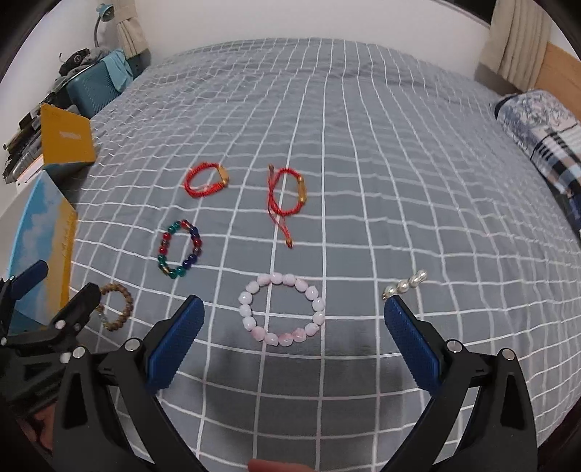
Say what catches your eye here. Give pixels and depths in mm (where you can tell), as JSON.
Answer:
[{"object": "pink bead bracelet", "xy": [281, 309]}, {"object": "bed", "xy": [363, 127], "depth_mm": 381}]

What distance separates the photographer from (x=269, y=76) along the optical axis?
21.90 inches

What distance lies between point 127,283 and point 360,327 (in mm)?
252

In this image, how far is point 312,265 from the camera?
213 millimetres

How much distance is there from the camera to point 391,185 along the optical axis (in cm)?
27.5

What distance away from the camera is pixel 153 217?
0.802 ft

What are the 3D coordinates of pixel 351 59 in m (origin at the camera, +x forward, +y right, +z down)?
(0.593, 0.194, -0.627)

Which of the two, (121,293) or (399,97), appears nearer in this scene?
(121,293)

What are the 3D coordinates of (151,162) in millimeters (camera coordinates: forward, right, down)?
(308, -247, -127)

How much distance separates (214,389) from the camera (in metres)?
0.148

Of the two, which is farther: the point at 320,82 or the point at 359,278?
the point at 320,82

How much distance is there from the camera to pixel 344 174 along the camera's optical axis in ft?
0.938

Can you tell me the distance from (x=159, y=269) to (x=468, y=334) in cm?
33.8

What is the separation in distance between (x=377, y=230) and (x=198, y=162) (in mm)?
266

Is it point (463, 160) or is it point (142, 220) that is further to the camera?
point (463, 160)

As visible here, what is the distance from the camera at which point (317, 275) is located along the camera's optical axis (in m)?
0.207

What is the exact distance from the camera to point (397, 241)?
0.227 m

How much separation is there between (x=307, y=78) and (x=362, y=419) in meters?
0.737
